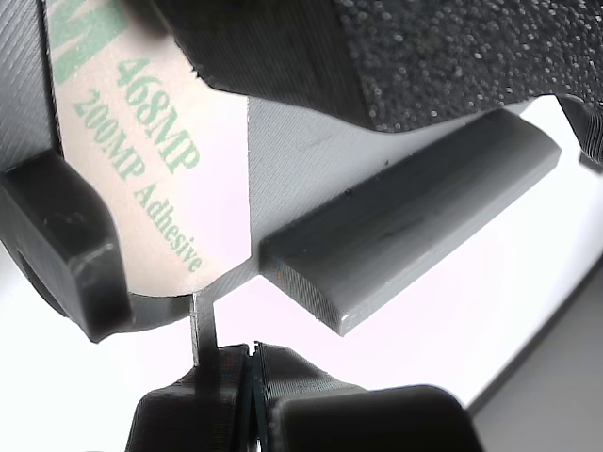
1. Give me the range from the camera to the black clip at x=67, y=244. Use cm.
6.1 cm.
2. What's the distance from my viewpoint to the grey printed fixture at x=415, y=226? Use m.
0.128 m.
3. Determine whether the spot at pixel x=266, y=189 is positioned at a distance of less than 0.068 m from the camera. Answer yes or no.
No.
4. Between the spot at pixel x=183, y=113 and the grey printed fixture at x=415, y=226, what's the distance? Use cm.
5.7 cm.
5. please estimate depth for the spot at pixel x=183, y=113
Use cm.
8.7 cm.
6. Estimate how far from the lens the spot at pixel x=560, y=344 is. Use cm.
81.3 cm.
